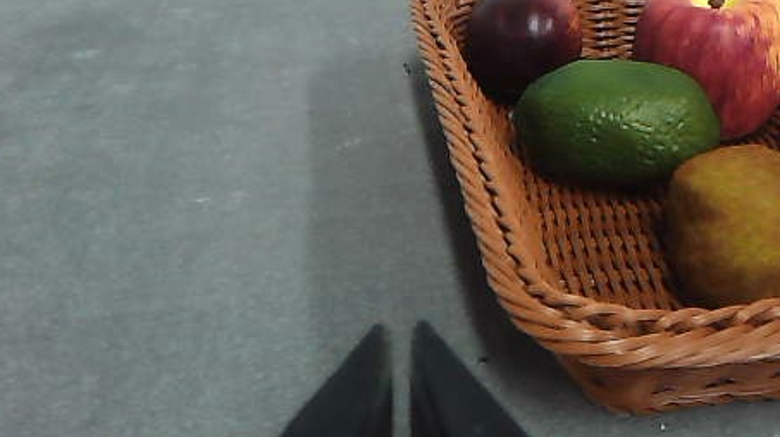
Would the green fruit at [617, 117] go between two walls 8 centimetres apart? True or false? true
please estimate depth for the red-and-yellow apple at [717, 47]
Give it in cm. 33.9 centimetres
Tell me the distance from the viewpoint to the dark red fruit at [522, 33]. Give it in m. 0.386 metres
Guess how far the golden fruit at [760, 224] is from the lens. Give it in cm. 25.5 centimetres
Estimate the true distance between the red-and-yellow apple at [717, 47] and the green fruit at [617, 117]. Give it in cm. 6.3 centimetres
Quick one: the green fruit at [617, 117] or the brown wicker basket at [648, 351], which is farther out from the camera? the green fruit
